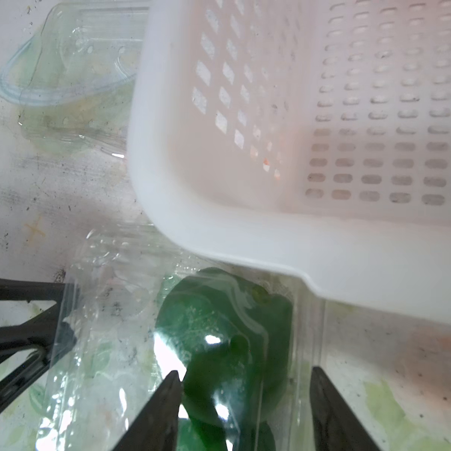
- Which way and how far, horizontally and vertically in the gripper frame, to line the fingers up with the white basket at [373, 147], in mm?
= right 78, up 64
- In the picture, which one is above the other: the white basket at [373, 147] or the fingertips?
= the white basket at [373, 147]
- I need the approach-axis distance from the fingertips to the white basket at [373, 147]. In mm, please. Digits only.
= 97
